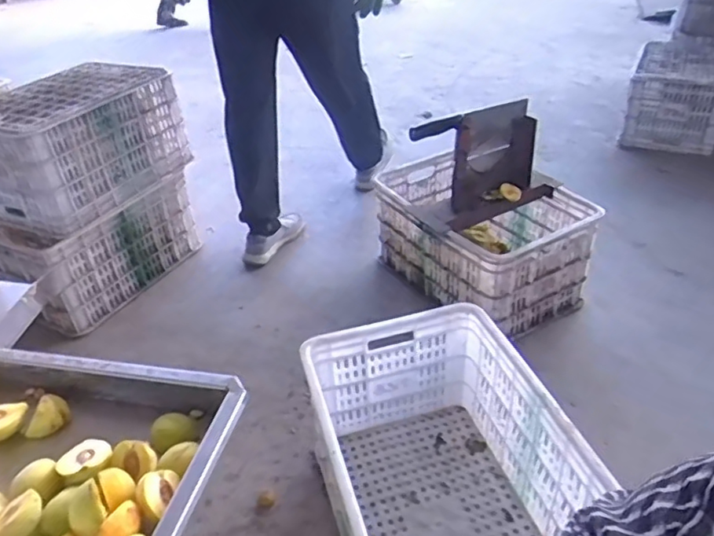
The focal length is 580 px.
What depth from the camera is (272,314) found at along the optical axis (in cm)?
149.3

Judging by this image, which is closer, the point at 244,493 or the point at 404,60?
the point at 244,493

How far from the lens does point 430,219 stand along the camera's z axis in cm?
132.6

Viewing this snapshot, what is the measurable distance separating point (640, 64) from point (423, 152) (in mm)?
717

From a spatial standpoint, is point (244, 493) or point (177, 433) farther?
point (244, 493)

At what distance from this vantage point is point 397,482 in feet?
3.570

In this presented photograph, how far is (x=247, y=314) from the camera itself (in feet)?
4.857

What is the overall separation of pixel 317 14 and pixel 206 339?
846 millimetres

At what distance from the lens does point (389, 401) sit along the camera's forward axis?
1.162 meters

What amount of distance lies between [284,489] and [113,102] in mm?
1000

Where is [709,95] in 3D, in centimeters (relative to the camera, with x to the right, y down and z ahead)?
(112.5, -55.0, 186.8)

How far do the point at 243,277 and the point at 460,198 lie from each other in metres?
0.631

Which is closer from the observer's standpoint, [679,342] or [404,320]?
[404,320]

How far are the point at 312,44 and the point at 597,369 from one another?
104.3 cm

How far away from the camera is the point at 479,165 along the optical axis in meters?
1.408

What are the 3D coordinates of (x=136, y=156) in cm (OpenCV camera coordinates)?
(-58.4, -29.6, 152.5)

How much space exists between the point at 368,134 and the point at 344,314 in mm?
566

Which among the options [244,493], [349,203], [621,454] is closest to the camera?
[244,493]

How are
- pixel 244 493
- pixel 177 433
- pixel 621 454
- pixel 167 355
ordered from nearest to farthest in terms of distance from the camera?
pixel 177 433, pixel 244 493, pixel 621 454, pixel 167 355

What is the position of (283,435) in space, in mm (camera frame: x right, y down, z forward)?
(-152, 347, 1199)

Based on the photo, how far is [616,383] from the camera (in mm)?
1306

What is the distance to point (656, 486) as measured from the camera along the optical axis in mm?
300

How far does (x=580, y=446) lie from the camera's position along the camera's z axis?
2.698ft
